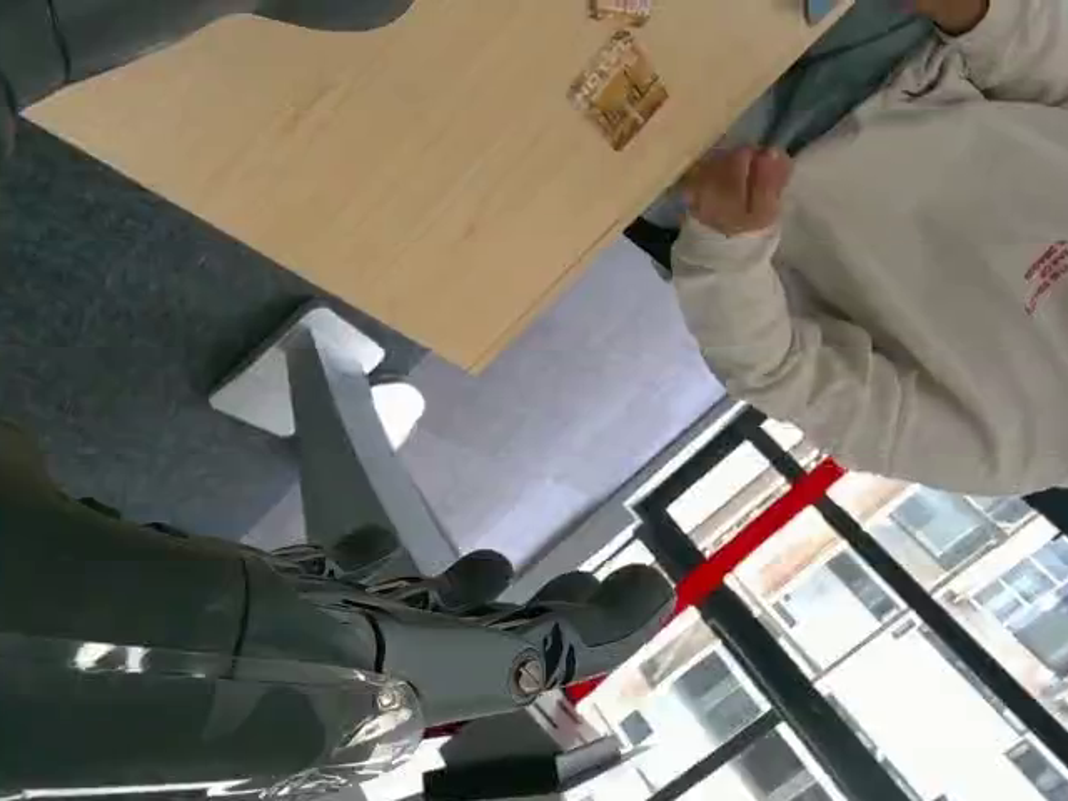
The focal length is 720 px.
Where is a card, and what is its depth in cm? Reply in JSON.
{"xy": [616, 90], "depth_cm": 49.8}
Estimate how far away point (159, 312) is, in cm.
136.3
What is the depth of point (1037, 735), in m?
2.797
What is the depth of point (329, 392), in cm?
148.1
